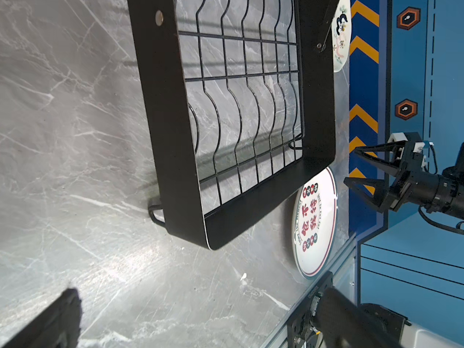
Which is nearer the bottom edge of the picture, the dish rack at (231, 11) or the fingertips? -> the fingertips
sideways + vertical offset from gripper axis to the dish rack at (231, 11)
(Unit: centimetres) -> right by 3.9; up by 10.6
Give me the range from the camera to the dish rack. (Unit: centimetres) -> 28.9
